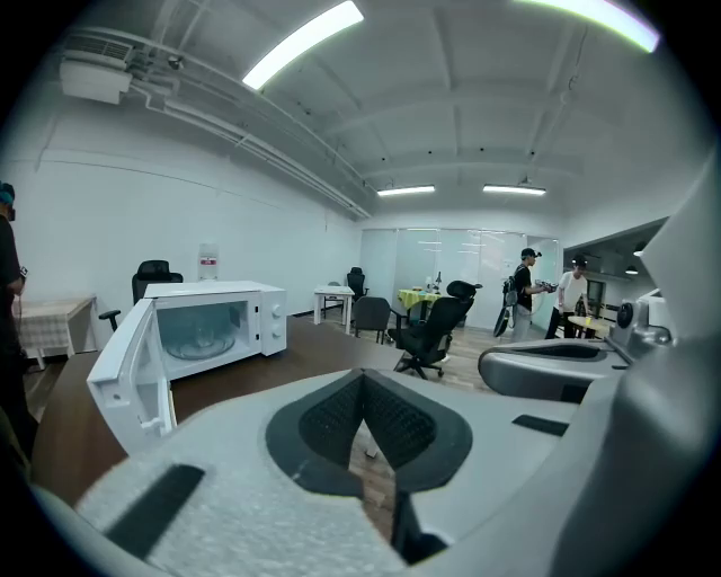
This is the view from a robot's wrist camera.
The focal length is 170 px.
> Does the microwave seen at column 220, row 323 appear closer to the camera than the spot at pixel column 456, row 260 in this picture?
Yep
